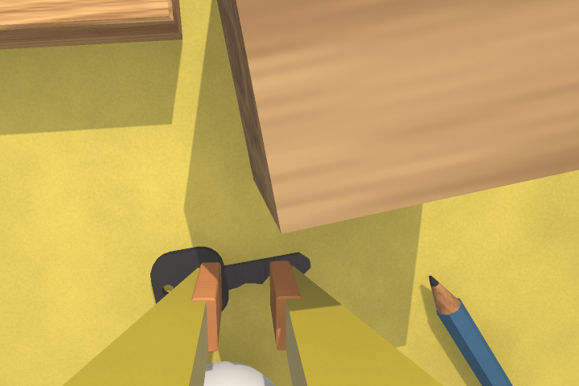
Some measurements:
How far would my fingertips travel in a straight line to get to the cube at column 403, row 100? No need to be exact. around 8cm
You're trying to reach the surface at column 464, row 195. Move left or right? right
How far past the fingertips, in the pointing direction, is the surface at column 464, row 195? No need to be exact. around 1cm
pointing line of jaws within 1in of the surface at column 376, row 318 no
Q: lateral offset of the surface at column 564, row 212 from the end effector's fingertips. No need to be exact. 11cm to the right
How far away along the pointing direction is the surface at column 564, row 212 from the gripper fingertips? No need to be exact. around 1cm
